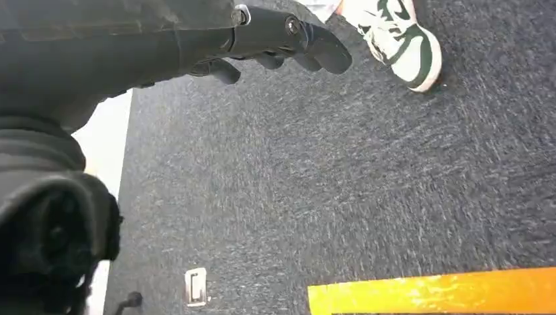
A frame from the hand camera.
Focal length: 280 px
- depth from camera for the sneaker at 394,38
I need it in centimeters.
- 54.1cm.
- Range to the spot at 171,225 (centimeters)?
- 116.9cm.
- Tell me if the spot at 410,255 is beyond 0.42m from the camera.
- Yes.
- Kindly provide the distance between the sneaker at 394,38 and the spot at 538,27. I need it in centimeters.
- 23.0cm.
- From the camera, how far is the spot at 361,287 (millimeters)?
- 589mm.
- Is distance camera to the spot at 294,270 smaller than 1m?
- Yes.
